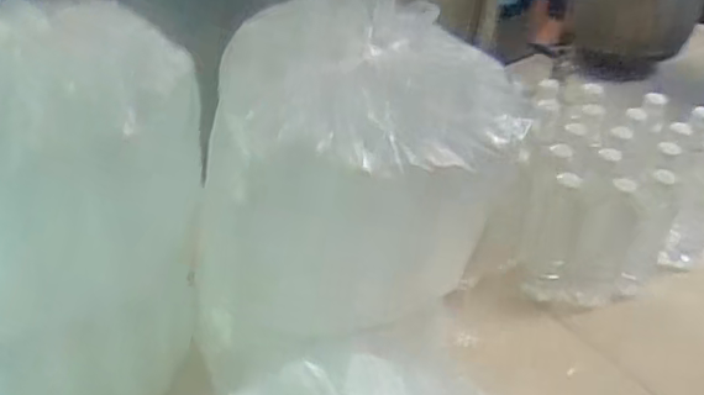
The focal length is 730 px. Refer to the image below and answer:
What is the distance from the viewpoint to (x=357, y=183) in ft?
1.736

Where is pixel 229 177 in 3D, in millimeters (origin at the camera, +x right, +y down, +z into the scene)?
(-91, -15, 538)

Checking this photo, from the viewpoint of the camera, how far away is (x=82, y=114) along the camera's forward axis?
20.47 inches

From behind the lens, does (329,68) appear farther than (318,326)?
No

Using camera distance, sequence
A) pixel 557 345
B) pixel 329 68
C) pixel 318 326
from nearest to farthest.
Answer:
pixel 329 68
pixel 318 326
pixel 557 345

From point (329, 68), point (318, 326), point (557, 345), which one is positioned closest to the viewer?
point (329, 68)

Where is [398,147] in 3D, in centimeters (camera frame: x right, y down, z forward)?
(3.4, -3.6, 52.8)

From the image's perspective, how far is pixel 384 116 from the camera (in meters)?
0.540

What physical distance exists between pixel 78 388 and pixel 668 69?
1.187 m

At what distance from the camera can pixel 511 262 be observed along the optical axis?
89.1 centimetres

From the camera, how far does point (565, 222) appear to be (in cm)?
85.2

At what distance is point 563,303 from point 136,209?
0.561 meters

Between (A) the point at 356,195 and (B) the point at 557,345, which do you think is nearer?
(A) the point at 356,195

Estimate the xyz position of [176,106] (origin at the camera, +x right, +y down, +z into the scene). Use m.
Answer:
(-0.139, -0.072, 0.574)

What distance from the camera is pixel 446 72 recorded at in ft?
1.893

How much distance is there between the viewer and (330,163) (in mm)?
517

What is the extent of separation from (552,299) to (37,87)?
646 millimetres

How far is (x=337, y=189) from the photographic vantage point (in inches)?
20.98

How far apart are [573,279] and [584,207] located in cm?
10.2

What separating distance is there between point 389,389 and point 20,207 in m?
0.306

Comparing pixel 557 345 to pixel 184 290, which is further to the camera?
pixel 557 345

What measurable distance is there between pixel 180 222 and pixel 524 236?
1.472 ft

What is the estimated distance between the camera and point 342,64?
56.2 cm
